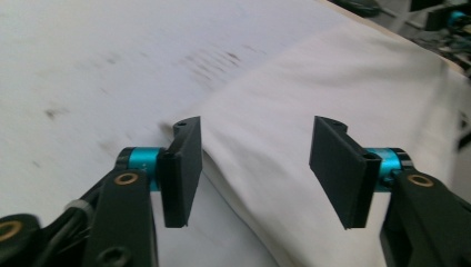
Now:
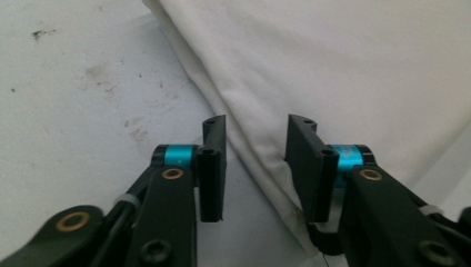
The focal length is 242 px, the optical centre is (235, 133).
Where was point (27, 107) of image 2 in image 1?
[51, 180]
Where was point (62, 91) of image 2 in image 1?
[81, 164]
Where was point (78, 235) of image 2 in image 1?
on the gripper
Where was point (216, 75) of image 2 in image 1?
[207, 148]
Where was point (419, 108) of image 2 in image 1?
hidden
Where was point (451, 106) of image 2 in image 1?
hidden
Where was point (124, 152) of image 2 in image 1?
hidden
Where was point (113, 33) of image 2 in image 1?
[118, 113]
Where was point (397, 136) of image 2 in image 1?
hidden
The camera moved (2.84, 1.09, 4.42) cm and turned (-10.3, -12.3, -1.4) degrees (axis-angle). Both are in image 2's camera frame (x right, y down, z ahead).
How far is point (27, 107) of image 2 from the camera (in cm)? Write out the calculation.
Same point in image 1: (51, 180)
Lens distortion: small
With the camera's turn undone = (51, 180) rotated by (10.3, 12.3, 1.4) degrees = (124, 130)
Parallax in x = 124 - 27 = 97 px
Pixels from centre = 124 - 235 = -111 px
Depth = (focal length * move right - pixels from centre * move ahead) / parallax = (242 * 2.84 - (-111) * 4.42) / 97 = (687.28 - (-490.62)) / 97 = 1177.9 / 97 = 12.1 cm
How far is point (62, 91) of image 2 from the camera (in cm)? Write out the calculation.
Same point in image 1: (81, 164)
Lens distortion: small
With the camera's turn undone = (81, 164) rotated by (10.3, 12.3, 1.4) degrees = (147, 116)
Parallax in x = 147 - 62 = 85 px
Pixels from centre = 147 - 235 = -88 px
Depth = (focal length * move right - pixels from centre * move ahead) / parallax = (242 * 2.84 - (-88) * 4.42) / 85 = (687.28 - (-388.96)) / 85 = 1076.24 / 85 = 12.7 cm
